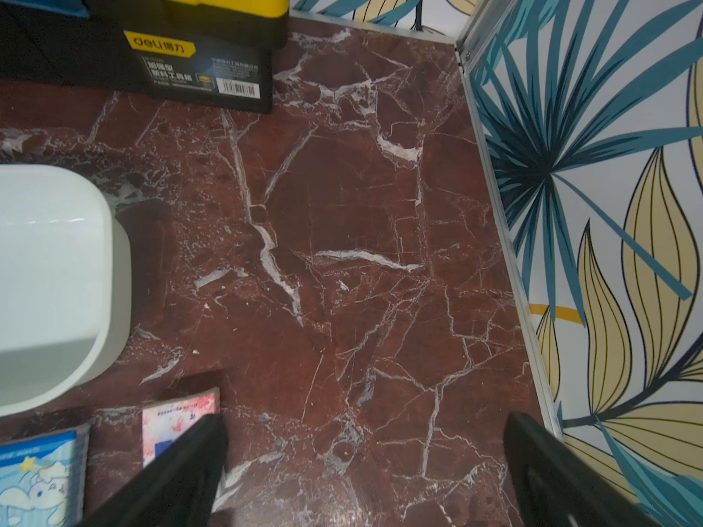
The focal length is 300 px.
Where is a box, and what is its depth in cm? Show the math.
Pixel: (104, 256)
Opposite edges: (40, 165), (40, 404)
Size in pixels = 404 − 165 = 239 px
Actual size ≈ 16.1 cm
Depth = focal length × actual size ÷ size in pixels = 300 × 16.1 ÷ 239 = 20.2 cm
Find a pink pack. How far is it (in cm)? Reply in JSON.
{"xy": [174, 422], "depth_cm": 23.7}
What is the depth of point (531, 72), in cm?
42.3
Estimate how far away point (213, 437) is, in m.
0.09
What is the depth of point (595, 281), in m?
0.35
